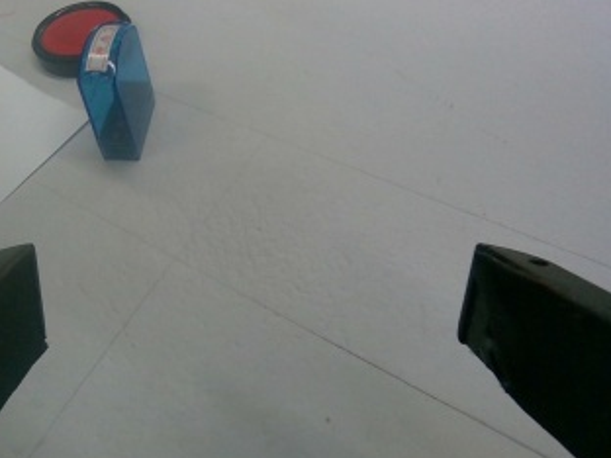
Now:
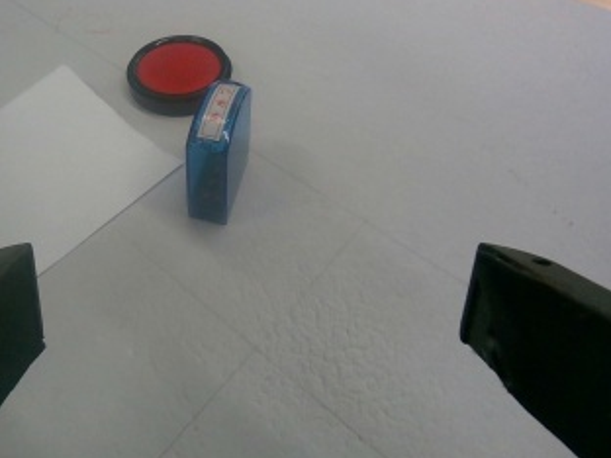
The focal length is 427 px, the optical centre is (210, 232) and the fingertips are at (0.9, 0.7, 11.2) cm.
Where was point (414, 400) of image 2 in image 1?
[323, 274]
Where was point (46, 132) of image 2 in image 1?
out of view
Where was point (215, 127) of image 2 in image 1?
[100, 60]
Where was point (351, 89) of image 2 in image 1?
[247, 25]
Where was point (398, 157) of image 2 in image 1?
[294, 77]
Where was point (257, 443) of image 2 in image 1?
[184, 335]
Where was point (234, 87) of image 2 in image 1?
[117, 25]
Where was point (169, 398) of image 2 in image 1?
[99, 314]
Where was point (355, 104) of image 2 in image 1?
[251, 38]
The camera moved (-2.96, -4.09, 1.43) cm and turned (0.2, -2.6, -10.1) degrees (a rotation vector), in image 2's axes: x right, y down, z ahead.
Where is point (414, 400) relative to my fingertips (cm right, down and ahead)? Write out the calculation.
Same point in image 1: (323, 274)
Lens distortion: small
With the camera's turn undone = (323, 274) rotated by (-0.2, 2.6, 10.1) degrees = (335, 297)
Shift in y = 297 - 400 = -103 px
Pixels from centre = 297 - 232 = 65 px
Depth = (focal length × move down - pixels from centre × move ahead) / shift = (427 × (-4.09) - 65 × 1.43) / (-103) = (-1746.43 - 92.95) / (-103) = -1839.38 / (-103) = 17.9 cm
Right of the camera = (x - centre x) × depth / focal length = (414 - 210) × 17.9 / 427 = 8.6 cm
Down from the camera = (y - centre y) × depth / focal length = (400 - 232) × 17.9 / 427 = 7.0 cm
From the fingertips = (right, down, depth) - fingertips = (8.6, 7.0, 17.9) - (0.9, 0.7, 11.2) = (7.7, 6.3, 6.7) cm
Between the fingers? no
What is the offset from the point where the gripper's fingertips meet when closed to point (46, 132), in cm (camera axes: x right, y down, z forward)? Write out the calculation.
Same point in image 1: out of view, so can't triangulate
Depth ≈ 26.2 cm
Right of the camera ≈ -10.2 cm
Down from the camera ≈ -6.2 cm
From the fingertips = (right, down, depth) - fingertips = (-10.2, -6.2, 26.2) - (0.9, 0.7, 11.2) = (-11.1, -6.9, 15.0) cm
Between the fingers? no
